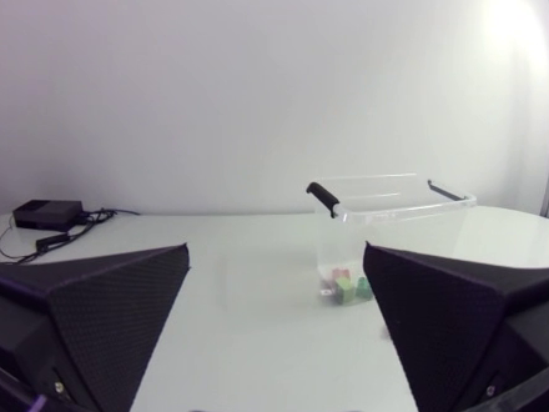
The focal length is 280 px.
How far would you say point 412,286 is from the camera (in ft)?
0.237

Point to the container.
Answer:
(379, 212)

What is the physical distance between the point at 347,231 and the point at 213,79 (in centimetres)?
53.9

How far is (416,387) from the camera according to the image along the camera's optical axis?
0.066 metres

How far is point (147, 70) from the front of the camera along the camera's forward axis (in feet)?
2.135

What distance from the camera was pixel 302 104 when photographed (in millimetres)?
729

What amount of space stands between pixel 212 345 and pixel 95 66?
30.51 inches

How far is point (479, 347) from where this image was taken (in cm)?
4.4

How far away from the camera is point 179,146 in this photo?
29.16 inches

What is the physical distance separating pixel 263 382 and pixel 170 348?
140mm

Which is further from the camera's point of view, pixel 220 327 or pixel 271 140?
pixel 271 140

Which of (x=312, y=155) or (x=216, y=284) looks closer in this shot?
(x=216, y=284)

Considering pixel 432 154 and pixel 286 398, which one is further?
pixel 432 154

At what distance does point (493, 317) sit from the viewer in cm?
4.2

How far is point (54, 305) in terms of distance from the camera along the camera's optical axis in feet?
0.135

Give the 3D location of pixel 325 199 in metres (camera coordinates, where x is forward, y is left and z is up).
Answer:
(0.419, -0.076, 0.010)

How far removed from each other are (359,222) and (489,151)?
2.912 feet

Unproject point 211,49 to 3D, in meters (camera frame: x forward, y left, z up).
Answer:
(0.649, 0.168, 0.409)
